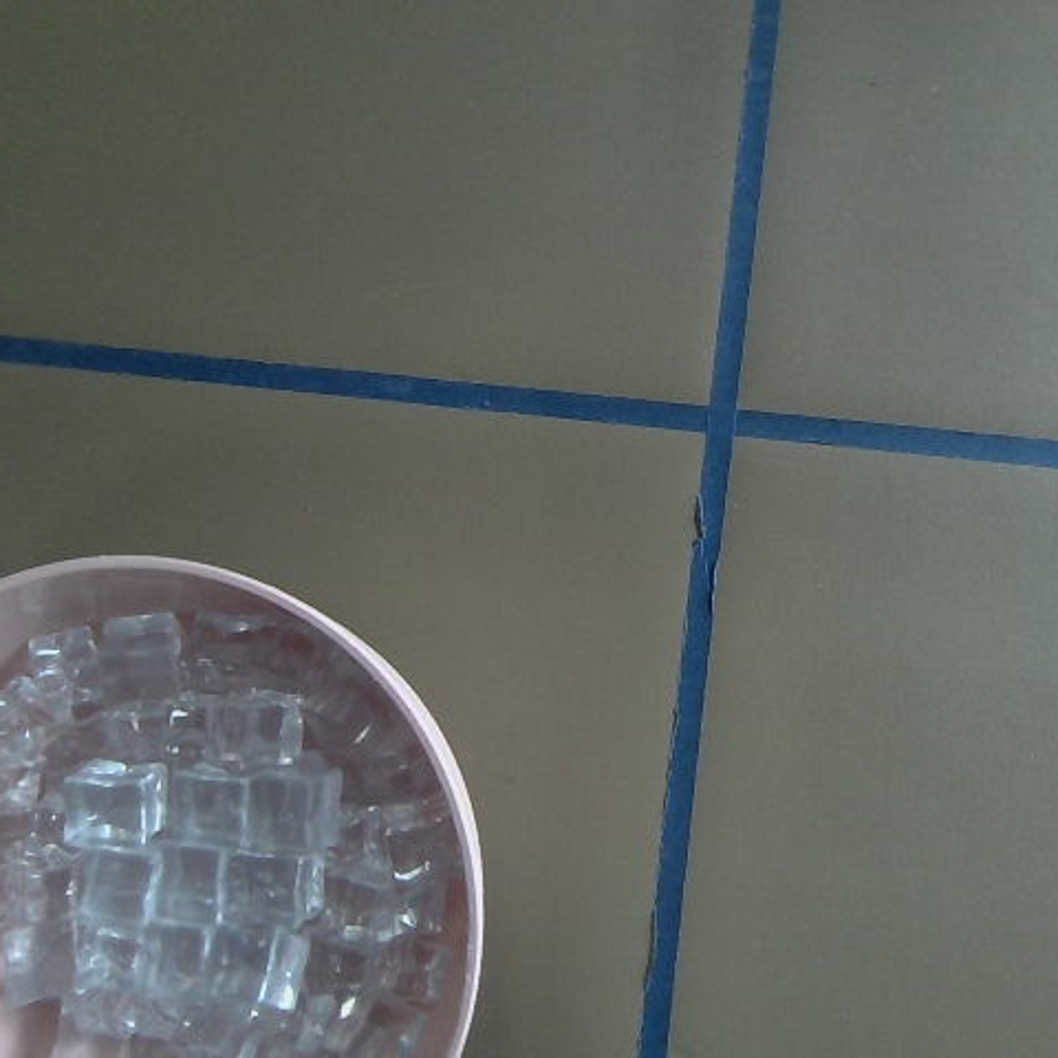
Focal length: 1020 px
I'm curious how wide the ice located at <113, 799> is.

30 mm.

